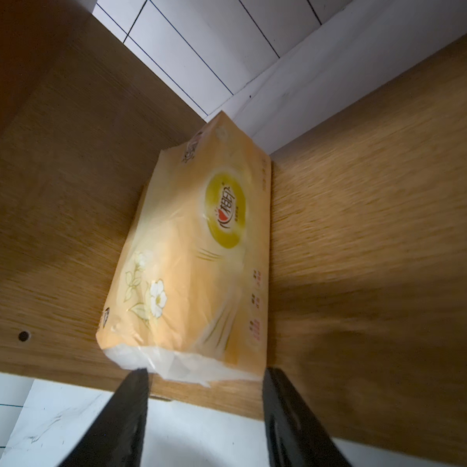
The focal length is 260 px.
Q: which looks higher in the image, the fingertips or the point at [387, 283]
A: the point at [387, 283]
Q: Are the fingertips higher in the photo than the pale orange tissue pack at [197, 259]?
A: no
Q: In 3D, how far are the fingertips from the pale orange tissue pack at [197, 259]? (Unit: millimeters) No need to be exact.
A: 45 millimetres
